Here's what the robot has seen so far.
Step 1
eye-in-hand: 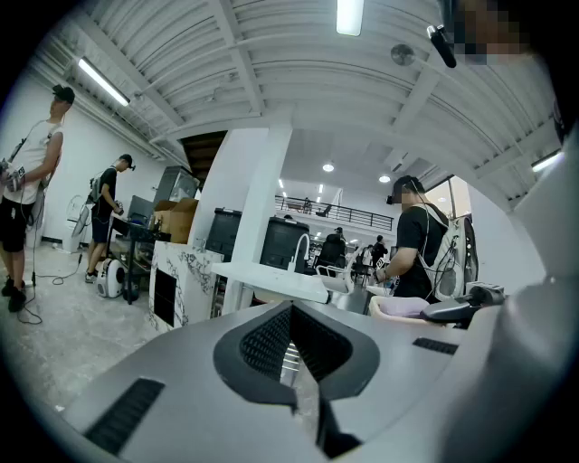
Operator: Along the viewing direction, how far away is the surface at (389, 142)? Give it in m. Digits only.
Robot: 1.4
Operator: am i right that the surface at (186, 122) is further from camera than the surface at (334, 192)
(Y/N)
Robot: N
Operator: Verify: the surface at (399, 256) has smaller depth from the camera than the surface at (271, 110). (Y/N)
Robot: Y
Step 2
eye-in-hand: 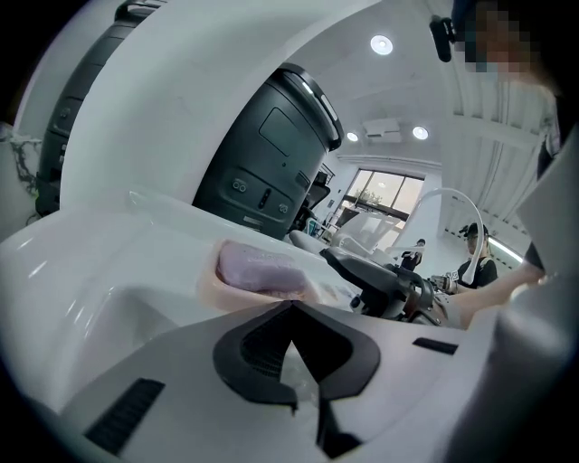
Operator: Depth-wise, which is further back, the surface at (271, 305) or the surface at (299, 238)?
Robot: surface at (299, 238)
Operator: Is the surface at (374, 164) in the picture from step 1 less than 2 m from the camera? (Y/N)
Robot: N
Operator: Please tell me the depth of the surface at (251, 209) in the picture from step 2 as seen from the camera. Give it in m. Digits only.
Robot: 0.5
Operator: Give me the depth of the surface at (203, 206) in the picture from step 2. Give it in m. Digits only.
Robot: 0.4
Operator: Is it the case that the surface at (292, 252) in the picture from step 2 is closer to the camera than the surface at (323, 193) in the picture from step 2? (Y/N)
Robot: Y
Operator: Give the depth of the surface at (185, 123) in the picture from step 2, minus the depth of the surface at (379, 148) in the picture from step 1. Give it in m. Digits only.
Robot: -4.1
